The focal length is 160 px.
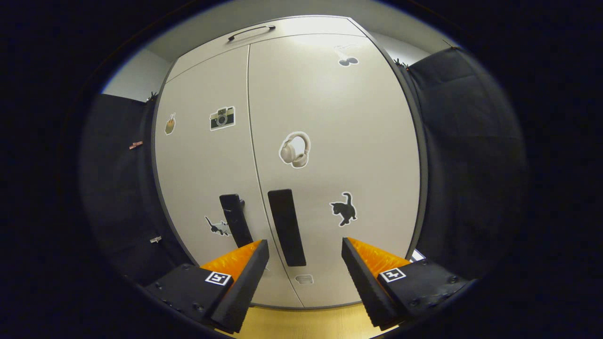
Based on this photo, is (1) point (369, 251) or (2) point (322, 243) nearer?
(1) point (369, 251)

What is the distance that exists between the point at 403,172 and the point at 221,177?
0.281 m

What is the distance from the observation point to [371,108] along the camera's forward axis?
185 mm

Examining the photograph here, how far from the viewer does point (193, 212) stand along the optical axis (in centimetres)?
22.1

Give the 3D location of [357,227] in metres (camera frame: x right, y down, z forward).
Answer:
(0.085, 0.095, 0.208)

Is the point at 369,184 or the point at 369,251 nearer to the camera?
the point at 369,251

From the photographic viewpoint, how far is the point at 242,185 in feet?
0.685

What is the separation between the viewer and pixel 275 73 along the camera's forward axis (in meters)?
0.184

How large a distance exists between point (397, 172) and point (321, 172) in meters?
0.118

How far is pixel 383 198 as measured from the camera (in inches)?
7.89

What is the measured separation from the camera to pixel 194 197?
0.216 metres

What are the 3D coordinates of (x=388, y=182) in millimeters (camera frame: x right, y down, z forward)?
(127, 16, 197)

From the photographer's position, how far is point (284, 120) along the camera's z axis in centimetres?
19.4

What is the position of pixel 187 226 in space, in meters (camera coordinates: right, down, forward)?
(-0.240, 0.127, 0.227)

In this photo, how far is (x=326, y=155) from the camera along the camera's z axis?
19.7cm

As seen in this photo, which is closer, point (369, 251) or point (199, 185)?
point (369, 251)

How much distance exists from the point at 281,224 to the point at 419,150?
243 millimetres

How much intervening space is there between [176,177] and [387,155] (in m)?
0.363

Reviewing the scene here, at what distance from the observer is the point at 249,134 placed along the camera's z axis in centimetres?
19.9

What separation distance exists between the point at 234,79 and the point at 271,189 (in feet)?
0.707

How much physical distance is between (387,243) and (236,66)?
45.0 cm
